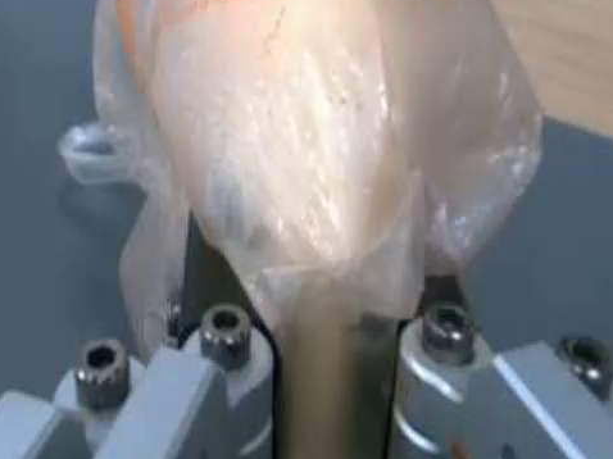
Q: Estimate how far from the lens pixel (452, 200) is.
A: 10.6 cm
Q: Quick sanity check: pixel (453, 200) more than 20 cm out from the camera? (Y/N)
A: N
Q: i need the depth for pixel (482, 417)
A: 8.3 cm
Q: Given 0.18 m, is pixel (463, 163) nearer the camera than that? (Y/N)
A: Y
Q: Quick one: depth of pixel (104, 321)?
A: 19.2 cm
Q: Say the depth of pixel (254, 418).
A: 8.8 cm
